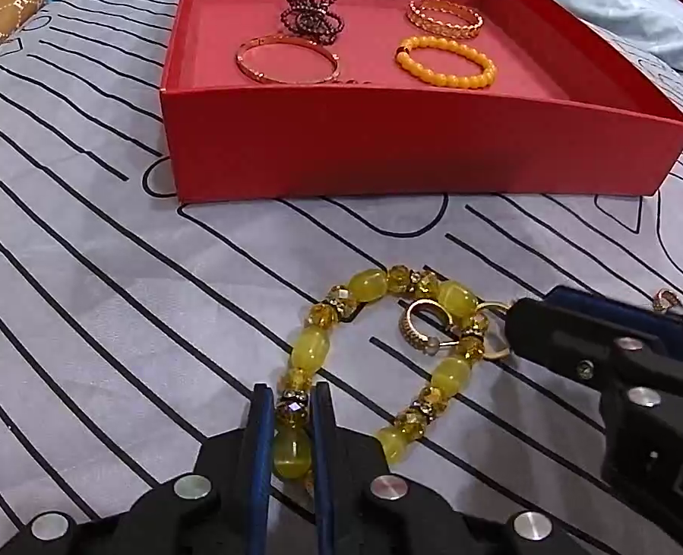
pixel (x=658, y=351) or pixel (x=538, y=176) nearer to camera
pixel (x=658, y=351)

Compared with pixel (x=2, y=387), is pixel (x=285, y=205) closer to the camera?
no

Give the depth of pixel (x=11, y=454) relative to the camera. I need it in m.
approx. 0.102 meters

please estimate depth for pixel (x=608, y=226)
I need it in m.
approx. 0.196 meters

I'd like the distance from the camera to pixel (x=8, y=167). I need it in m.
approx. 0.166 meters

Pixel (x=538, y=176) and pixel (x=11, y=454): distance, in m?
approx. 0.218 meters

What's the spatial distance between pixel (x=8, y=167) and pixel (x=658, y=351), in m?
approx. 0.246 meters

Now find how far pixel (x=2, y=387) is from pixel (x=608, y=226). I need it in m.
approx. 0.252 meters

